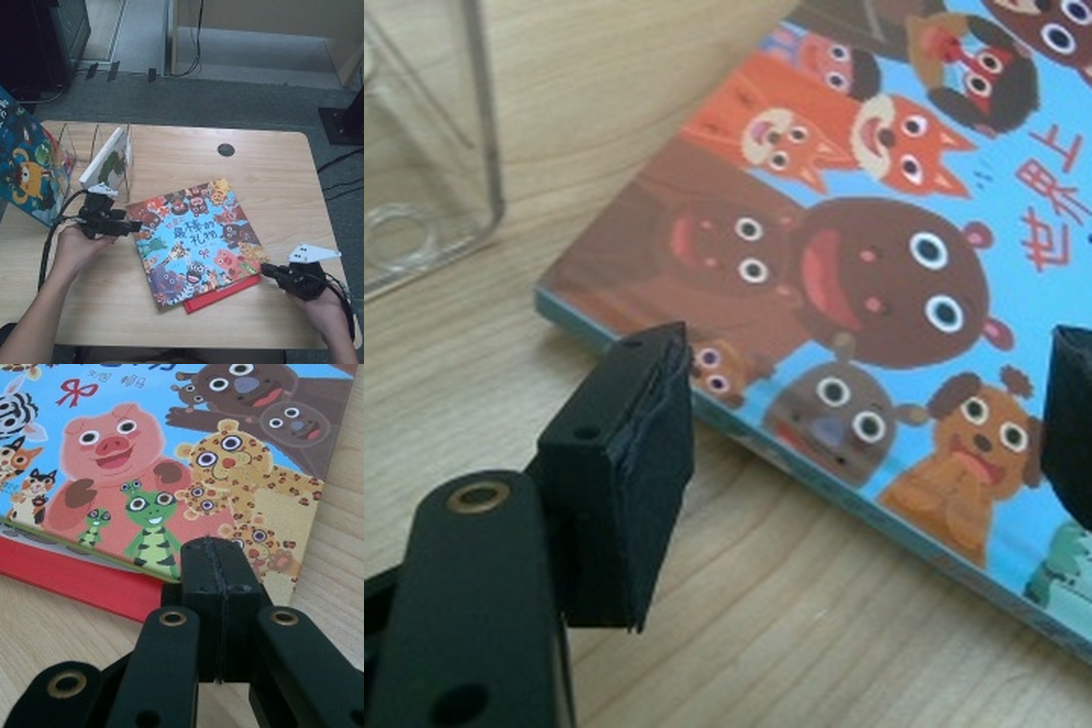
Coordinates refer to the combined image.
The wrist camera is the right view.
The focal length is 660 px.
<question>Point <526, 210> from the blue cover at pixel <1008, 195>, distance? In inches, please. No need to be exact.</question>
<answer>5</answer>
<question>How far do you reckon point <787, 517> is from point <878, 283>? In inches, please. No need to be exact.</question>
<answer>2</answer>
<question>Tell me how far it is between point <1018, 523> and point <775, 350>. In inches, please. No need to be exact.</question>
<answer>2</answer>
<question>Please give distance of point <629, 104> from point <932, 523>. In inches, please. No need to be exact.</question>
<answer>5</answer>
